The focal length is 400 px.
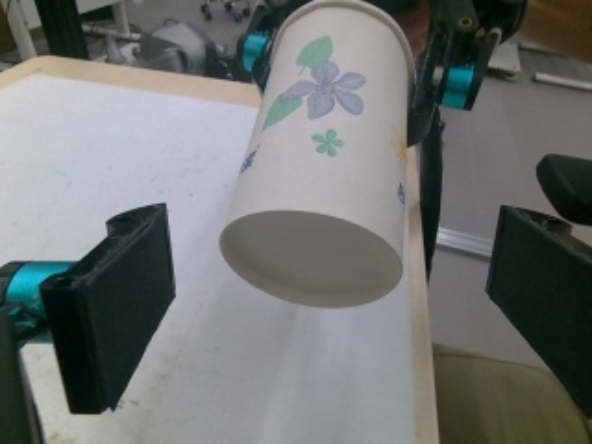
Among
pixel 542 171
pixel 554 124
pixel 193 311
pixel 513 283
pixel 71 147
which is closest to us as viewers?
pixel 513 283

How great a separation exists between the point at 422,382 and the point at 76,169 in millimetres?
348

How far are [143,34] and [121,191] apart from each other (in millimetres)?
1873

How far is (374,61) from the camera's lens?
0.435 ft

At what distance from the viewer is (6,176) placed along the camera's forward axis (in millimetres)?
361

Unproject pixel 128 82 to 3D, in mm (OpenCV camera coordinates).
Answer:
(-232, -193, 552)

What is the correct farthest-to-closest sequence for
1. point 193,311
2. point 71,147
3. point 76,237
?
1. point 71,147
2. point 76,237
3. point 193,311

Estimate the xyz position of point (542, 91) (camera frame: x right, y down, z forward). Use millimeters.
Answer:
(1467, -775, 2372)

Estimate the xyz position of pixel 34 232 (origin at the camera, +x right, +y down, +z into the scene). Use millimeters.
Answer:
(-205, 8, 312)

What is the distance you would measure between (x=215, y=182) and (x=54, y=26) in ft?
3.738

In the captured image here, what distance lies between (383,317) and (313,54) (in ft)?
0.648

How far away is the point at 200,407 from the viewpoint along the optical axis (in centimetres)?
22.1

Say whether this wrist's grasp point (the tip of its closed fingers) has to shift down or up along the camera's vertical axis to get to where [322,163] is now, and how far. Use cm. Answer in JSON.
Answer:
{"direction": "up", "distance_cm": 2.3}

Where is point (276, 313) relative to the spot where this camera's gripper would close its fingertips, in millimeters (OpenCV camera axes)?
(-22, 55, 159)

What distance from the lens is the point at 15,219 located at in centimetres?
32.0

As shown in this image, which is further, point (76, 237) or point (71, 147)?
point (71, 147)

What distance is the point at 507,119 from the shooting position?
6.649 ft

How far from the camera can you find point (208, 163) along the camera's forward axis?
15.90 inches

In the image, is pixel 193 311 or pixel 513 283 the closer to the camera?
pixel 513 283

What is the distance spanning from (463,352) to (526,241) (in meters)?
0.320

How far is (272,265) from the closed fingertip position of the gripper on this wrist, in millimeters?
18

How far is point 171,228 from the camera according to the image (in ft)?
1.077

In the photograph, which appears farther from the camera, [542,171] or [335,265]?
[542,171]

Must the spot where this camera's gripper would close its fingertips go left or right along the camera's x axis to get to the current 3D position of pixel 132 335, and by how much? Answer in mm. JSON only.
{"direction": "left", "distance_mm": 43}

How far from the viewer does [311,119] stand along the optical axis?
115mm

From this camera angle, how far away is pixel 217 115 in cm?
48.4

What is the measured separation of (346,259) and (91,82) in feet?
1.771
